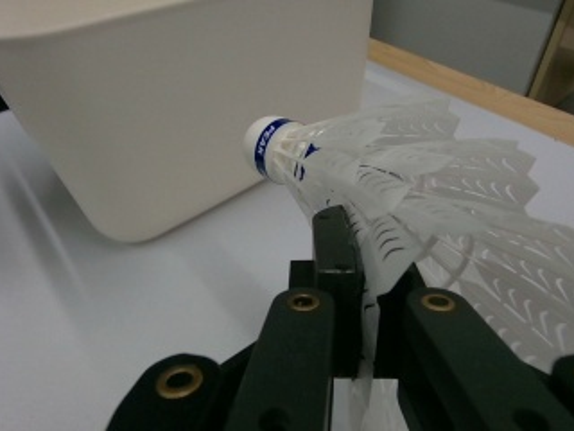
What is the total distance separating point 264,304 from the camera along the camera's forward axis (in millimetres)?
241

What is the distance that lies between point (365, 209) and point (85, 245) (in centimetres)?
24.8

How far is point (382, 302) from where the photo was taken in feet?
0.257

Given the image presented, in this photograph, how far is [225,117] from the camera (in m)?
0.253

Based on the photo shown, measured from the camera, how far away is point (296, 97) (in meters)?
0.283

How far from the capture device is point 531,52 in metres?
1.212

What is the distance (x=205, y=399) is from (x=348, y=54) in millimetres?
286

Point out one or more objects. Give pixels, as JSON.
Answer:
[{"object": "shuttlecock", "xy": [402, 189]}]

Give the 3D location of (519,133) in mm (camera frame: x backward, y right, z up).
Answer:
(-350, 219, 77)

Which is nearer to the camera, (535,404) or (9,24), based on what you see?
(535,404)

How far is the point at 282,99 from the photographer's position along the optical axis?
0.276m

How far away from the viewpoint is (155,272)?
266 millimetres

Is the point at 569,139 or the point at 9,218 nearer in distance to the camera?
the point at 9,218

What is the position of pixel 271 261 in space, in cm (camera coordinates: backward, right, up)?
(-26.5, -1.0, -3.1)

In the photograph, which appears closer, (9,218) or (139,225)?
(139,225)

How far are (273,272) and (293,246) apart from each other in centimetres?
2.4

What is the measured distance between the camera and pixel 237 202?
1.013 feet
